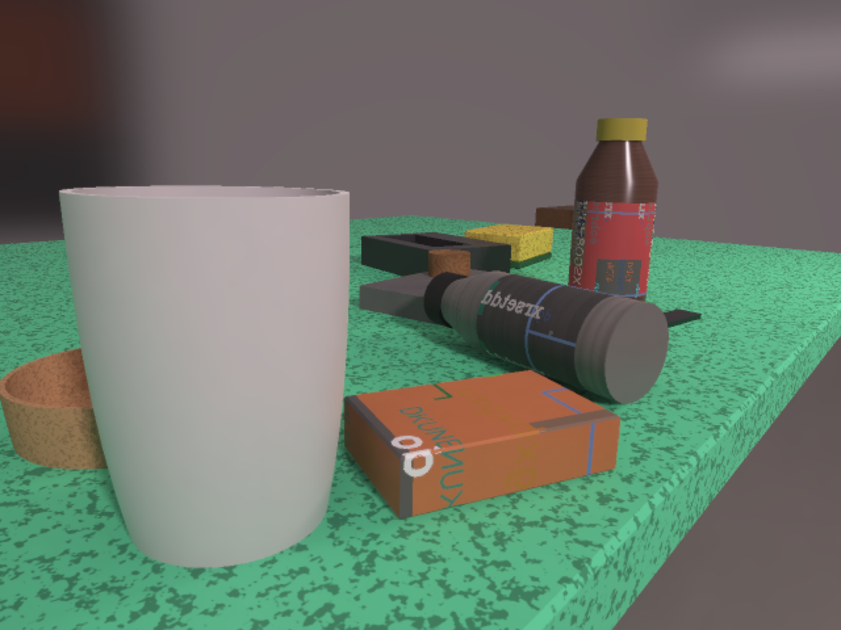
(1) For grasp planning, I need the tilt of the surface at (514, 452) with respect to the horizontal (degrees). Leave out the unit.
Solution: 90
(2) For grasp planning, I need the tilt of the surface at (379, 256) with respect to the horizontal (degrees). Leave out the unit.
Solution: 90
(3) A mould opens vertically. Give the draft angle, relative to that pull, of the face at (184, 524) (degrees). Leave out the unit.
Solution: 9
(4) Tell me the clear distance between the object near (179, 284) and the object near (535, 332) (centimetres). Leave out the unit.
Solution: 11.2
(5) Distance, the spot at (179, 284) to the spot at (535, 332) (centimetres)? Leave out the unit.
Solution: 17.3
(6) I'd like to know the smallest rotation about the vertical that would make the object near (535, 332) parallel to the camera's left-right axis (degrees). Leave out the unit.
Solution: 54
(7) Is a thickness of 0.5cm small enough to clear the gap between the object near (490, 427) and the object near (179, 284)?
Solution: yes
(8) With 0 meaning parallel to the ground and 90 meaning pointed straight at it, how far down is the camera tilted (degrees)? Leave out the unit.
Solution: 14
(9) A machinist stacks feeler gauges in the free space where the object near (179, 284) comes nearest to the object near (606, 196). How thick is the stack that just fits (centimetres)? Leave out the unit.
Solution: 25.0
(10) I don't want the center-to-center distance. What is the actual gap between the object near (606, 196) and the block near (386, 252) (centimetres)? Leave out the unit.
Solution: 11.1
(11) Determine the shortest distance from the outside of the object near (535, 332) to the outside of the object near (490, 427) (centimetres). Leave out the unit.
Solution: 2.5
